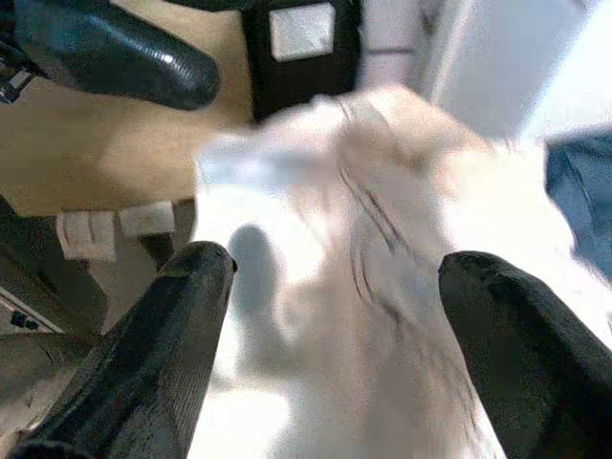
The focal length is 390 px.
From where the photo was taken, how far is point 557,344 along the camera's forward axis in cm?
6.3

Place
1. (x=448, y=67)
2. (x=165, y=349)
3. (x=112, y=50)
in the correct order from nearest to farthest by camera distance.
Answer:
(x=165, y=349) → (x=112, y=50) → (x=448, y=67)

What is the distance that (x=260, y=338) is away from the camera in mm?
132

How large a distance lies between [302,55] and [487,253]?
1.261 ft

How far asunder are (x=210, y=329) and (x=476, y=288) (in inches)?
2.29

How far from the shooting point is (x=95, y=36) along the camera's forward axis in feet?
0.33

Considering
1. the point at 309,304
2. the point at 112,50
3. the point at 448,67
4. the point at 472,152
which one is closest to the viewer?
the point at 112,50

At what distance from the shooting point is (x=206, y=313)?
7.9 cm

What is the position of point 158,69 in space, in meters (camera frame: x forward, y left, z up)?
(0.106, 0.041, 0.043)

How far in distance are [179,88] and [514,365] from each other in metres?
0.10

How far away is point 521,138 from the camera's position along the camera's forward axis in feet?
0.98

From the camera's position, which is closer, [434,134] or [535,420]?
[535,420]

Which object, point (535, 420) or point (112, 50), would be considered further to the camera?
point (112, 50)

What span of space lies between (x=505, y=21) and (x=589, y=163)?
12.5 cm

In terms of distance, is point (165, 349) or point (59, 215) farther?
point (59, 215)

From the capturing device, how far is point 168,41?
4.23 inches

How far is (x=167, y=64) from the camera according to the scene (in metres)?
0.11

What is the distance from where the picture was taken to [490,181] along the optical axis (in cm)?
23.3

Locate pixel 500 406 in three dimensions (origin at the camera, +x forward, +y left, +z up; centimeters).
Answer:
(7.6, -3.8, -3.6)

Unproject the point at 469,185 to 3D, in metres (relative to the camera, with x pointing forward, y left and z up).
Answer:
(0.226, -0.095, 0.023)

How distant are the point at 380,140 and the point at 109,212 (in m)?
0.36

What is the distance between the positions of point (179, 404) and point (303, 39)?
0.41m

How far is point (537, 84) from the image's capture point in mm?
269
